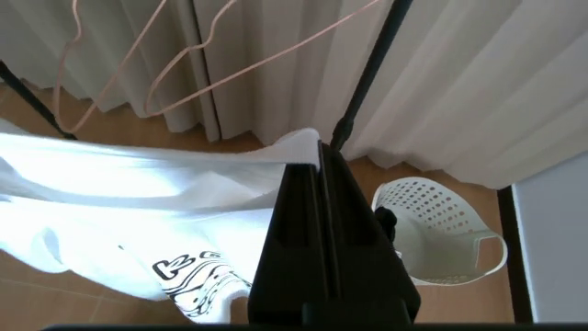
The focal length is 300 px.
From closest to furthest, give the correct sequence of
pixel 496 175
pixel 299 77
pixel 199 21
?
pixel 199 21, pixel 299 77, pixel 496 175

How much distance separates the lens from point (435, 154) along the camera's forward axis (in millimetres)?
1335

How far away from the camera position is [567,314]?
1.045 metres

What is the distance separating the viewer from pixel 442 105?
1.009m

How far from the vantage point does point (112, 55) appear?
1091mm

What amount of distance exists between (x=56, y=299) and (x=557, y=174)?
2024 mm

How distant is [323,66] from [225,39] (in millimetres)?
324

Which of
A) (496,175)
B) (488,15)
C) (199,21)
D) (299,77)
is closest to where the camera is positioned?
(488,15)

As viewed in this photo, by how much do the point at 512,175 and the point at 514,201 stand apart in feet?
0.438

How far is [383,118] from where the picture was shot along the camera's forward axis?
3.777 ft

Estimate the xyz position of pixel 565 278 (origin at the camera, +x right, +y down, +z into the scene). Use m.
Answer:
(0.998, 0.407, 1.076)

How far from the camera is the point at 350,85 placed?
3.525 ft

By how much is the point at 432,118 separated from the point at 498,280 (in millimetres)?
866

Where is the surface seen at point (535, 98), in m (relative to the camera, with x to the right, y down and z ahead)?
(0.763, -0.213, 0.924)

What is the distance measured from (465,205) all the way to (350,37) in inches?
29.35

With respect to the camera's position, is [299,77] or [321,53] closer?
[321,53]

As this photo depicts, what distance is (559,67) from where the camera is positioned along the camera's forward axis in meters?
0.810

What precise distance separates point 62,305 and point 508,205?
195.2cm

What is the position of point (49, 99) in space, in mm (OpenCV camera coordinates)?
(-1210, -333, 1463)

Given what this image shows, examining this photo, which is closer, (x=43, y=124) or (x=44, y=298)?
(x=44, y=298)

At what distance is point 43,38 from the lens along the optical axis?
105.6cm

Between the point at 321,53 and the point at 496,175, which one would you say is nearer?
the point at 321,53

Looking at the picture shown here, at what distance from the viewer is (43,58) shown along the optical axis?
1200mm
